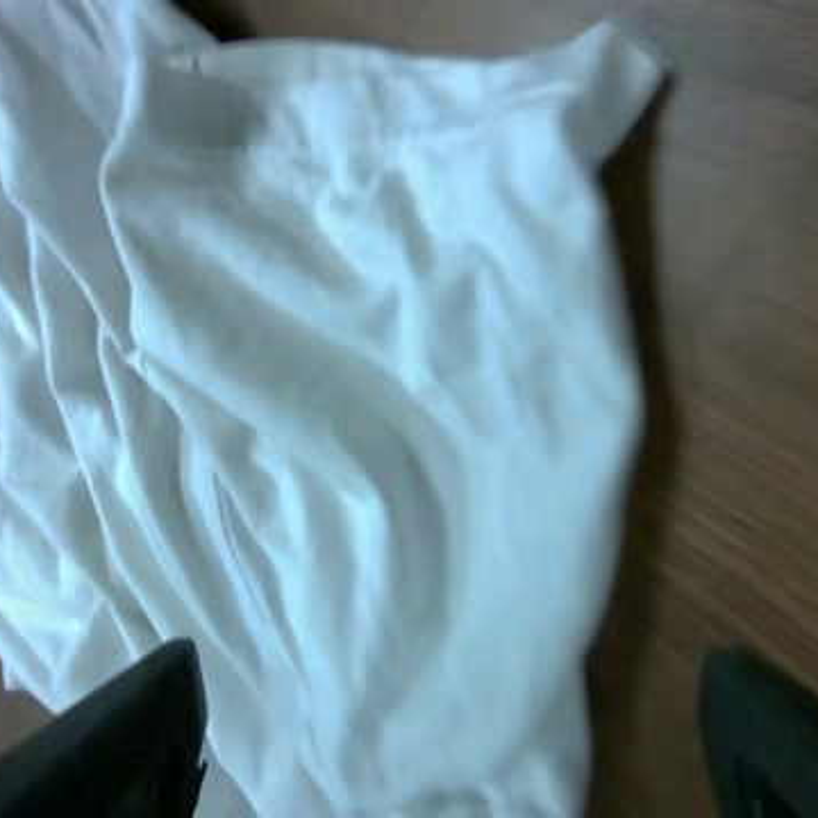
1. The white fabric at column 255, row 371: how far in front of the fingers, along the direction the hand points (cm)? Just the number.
12
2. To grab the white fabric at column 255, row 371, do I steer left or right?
left
